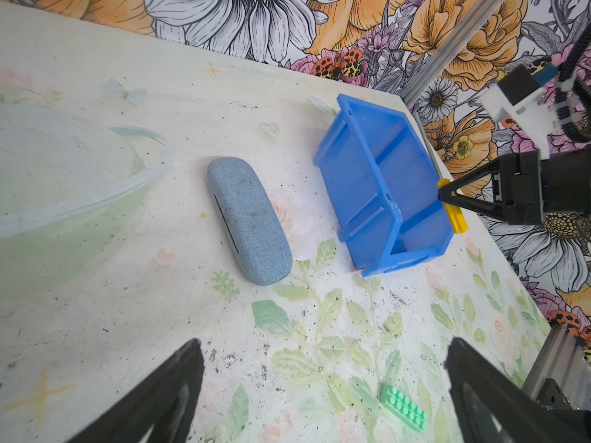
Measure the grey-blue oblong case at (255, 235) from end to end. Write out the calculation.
Physical size ≈ 16.0 cm
Edge pixels: (222, 157), (275, 281)
Apparent size = sqrt((275 - 222)^2 + (281 - 157)^2) = 135 px
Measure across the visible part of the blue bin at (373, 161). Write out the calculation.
Physical size ≈ 17.7 cm
Edge pixels: (329, 196), (430, 161)
Apparent size = sqrt((430 - 329)^2 + (196 - 161)^2) = 107 px
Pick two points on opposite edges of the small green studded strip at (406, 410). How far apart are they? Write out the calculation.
Physical size ≈ 6.3 cm
Edge pixels: (381, 390), (426, 426)
Apparent size = sqrt((426 - 381)^2 + (426 - 390)^2) = 58 px
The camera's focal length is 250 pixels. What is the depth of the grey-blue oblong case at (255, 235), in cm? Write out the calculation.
Distance from the camera = focal length * physical size / apparent size = 250 * 16.0 / 135 = 29.6 cm
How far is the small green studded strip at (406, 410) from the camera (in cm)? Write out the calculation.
Distance from the camera = focal length * physical size / apparent size = 250 * 6.3 / 58 = 27.2 cm
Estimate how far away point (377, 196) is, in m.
0.316
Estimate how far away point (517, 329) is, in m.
0.500
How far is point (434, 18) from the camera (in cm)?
64.9
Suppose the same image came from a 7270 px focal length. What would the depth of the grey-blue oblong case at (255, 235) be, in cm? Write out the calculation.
Distance from the camera = focal length * physical size / apparent size = 7270 * 16.0 / 135 = 861.6 cm
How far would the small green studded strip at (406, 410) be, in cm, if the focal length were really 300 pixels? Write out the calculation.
Distance from the camera = focal length * physical size / apparent size = 300 * 6.3 / 58 = 32.6 cm
